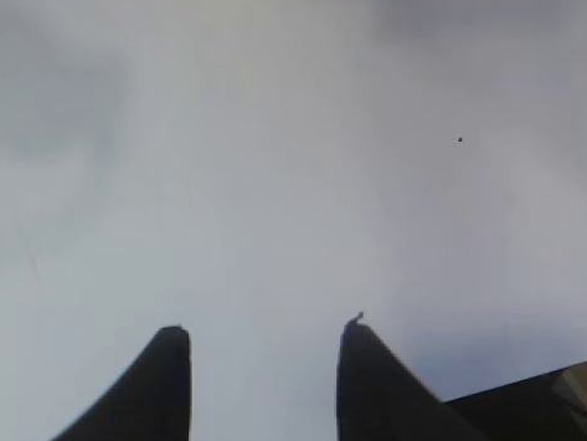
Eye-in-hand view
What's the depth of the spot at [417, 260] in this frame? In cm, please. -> 32.9
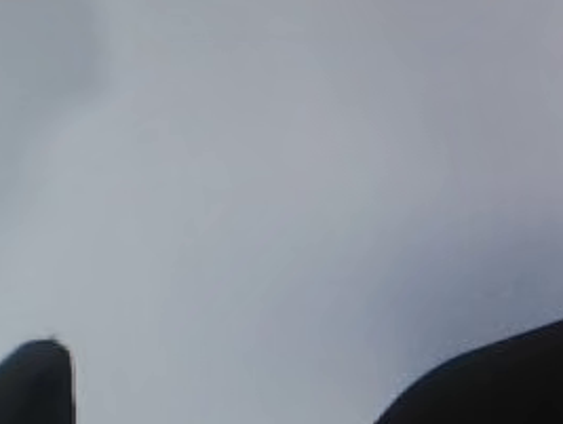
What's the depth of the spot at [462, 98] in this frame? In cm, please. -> 27.7
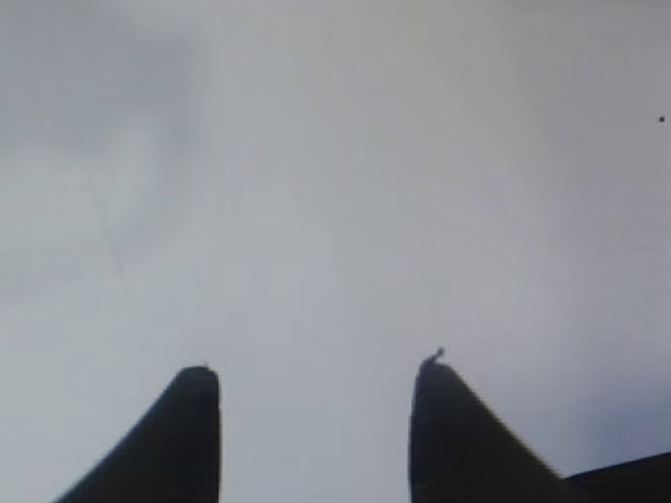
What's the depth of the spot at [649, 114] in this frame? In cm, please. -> 31.5
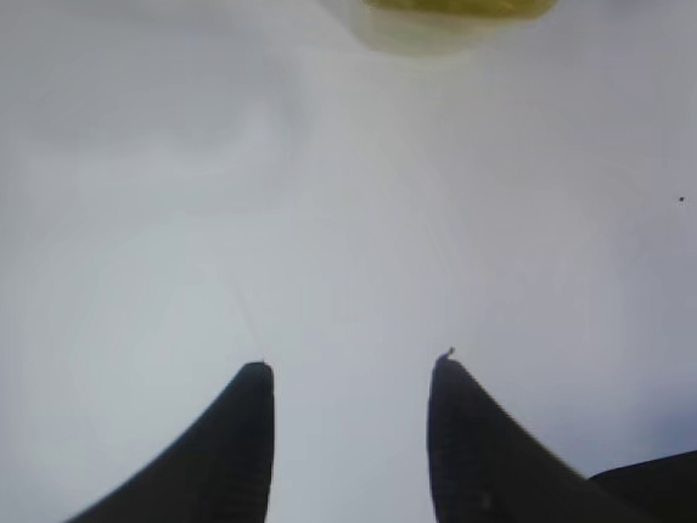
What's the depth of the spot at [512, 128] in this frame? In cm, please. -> 28.6
